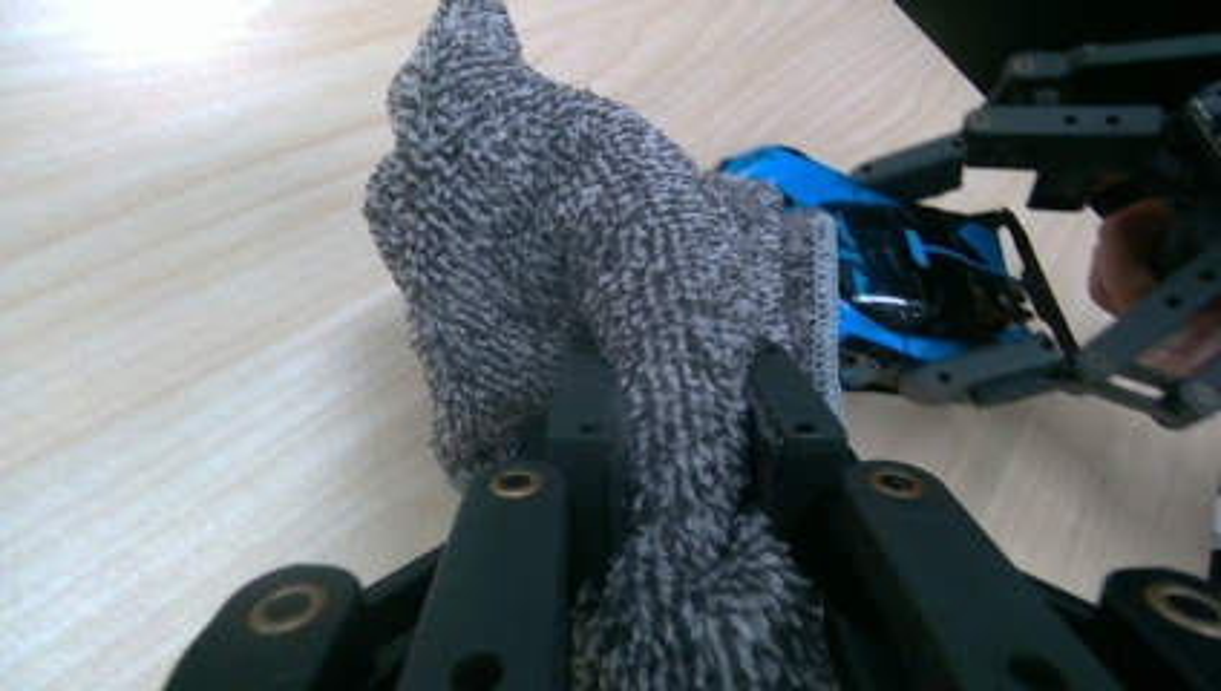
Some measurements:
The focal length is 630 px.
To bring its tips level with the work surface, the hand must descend 0.083 m.
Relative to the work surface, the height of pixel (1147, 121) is 0.117 m.
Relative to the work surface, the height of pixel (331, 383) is 0.000 m.
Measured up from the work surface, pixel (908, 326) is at 0.066 m.
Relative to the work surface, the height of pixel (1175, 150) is 0.117 m.
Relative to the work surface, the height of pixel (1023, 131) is 0.097 m.
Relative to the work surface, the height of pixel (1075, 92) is 0.107 m.
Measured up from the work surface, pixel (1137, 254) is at 0.086 m.
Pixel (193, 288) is 0.000 m above the work surface.
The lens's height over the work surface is 0.176 m.
